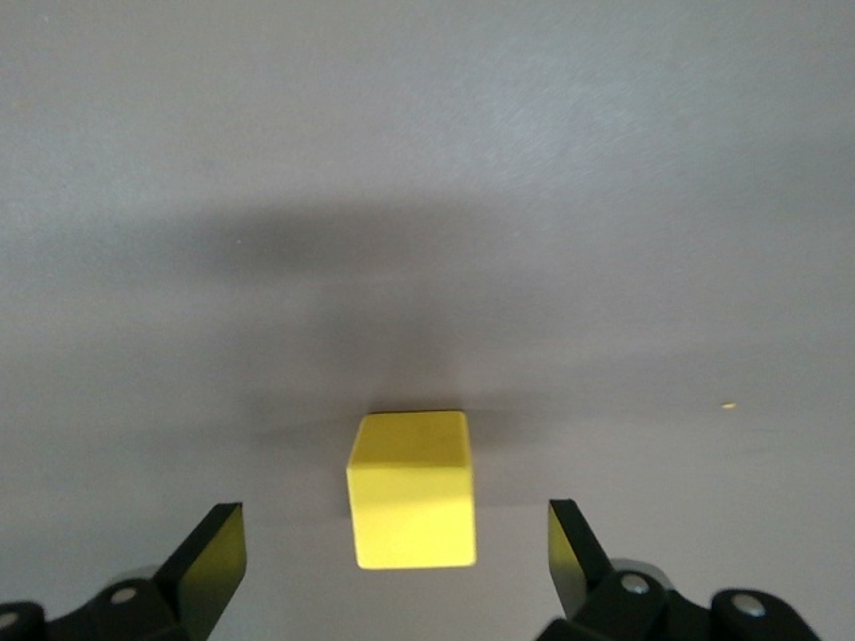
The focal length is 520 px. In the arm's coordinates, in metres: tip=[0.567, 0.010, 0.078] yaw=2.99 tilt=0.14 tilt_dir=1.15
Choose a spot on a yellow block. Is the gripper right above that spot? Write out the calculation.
Yellow block: pixel (410, 460)
Spot straight below the gripper: (412, 404)
Offset right in the picture ≈ 0.001 m
Offset up in the picture ≈ -0.008 m
Picture right, in the arm's axes = (cos(yaw), sin(yaw)) = (cos(2.99), sin(2.99)) = (-0.989, 0.151)
Picture up, in the arm's axes = (-sin(yaw), cos(yaw)) = (-0.151, -0.989)
Move = offset right × picture right + offset up × picture up = 0.001 × (-0.989, 0.151) + (-0.008) × (-0.151, -0.989) = (0.000, 0.008) m
New position = tip + move = (0.567, 0.010) + (0.000, 0.008) = (0.567, 0.018) m
Length of the move = √(0.000² + 0.008²) = 0.008 m
Lined up (within 0.02 m)? 0.008 < 0.02, so yes
